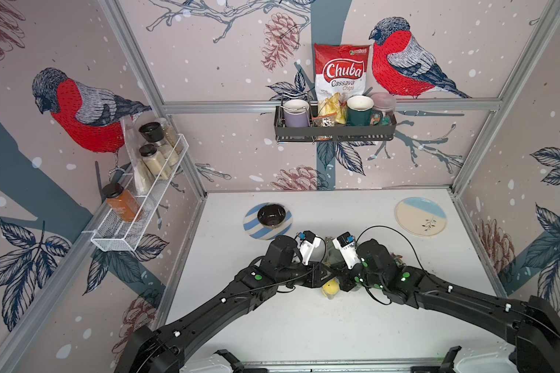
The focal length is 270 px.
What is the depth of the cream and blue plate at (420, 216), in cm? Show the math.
Opposite edges: (394, 216), (446, 216)
Actual span ≈ 21.9 cm
Apparent span = 446 - 394 = 52 px
Depth = focal length × actual span / apparent span = 270 × 21.9 / 52 = 113.7 cm
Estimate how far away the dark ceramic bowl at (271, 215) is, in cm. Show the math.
Opposite edges: (256, 215), (286, 215)
Actual span ≈ 12.0 cm
Apparent span = 286 - 256 = 30 px
Depth = focal length × actual span / apparent span = 270 × 12.0 / 30 = 108.0 cm
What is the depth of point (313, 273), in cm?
67.8
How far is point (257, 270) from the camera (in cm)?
63.7
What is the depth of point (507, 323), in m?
0.44
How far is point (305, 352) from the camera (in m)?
0.80
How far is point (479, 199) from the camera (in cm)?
112.4
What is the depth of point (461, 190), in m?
1.24
